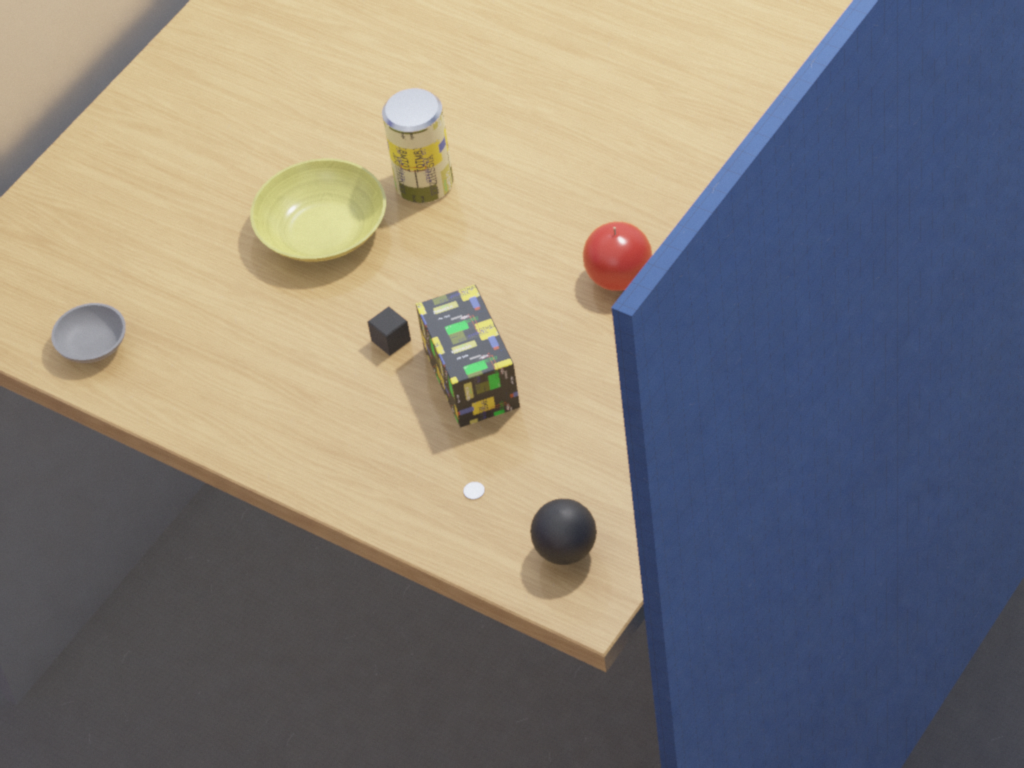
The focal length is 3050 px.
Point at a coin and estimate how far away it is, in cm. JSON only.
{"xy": [474, 490], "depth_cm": 313.6}
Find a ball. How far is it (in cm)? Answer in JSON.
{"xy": [563, 531], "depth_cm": 301.8}
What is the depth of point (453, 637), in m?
3.966
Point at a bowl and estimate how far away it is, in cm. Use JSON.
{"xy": [89, 332], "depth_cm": 332.5}
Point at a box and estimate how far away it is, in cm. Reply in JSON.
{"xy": [468, 355], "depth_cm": 316.0}
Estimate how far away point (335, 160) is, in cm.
341.1
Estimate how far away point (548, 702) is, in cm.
388.7
